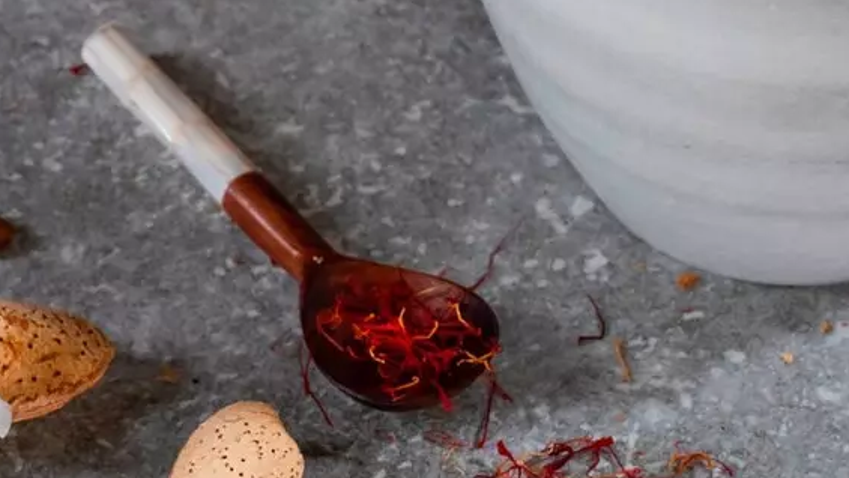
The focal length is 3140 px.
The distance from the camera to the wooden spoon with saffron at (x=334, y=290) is 56.4 cm.
